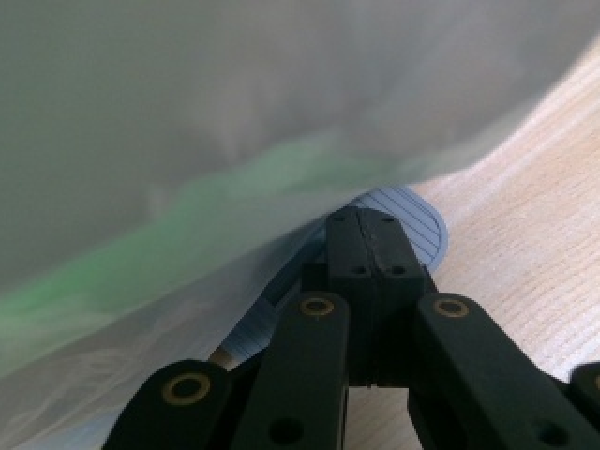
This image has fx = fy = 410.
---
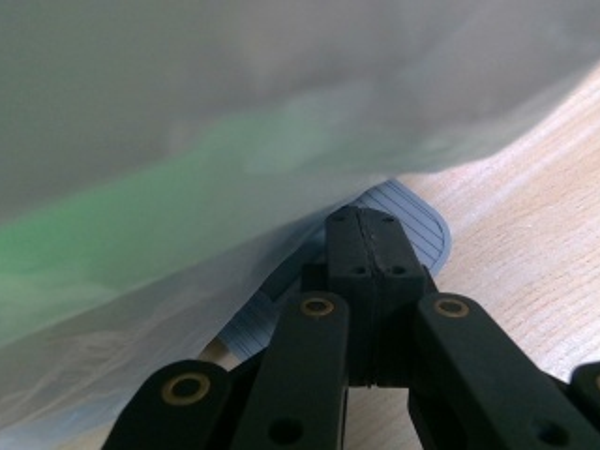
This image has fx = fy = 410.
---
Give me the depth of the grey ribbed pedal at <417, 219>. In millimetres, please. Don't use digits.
one hundred sixteen millimetres
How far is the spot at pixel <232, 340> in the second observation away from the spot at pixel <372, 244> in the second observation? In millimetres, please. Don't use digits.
forty-one millimetres
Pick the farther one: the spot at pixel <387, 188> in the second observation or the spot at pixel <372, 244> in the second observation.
the spot at pixel <387, 188> in the second observation
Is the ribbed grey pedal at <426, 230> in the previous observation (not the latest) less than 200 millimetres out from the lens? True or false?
true
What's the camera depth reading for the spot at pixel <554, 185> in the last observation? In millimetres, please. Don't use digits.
one hundred twenty-eight millimetres
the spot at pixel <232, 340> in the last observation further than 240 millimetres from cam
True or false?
false
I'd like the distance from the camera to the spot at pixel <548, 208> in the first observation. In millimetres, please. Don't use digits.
one hundred twenty-four millimetres
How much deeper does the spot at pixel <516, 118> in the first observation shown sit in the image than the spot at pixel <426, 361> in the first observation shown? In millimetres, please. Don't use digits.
seventy-six millimetres
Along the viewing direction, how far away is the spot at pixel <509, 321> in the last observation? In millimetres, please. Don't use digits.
one hundred twelve millimetres
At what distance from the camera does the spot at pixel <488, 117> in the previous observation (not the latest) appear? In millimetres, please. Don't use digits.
one hundred forty-two millimetres
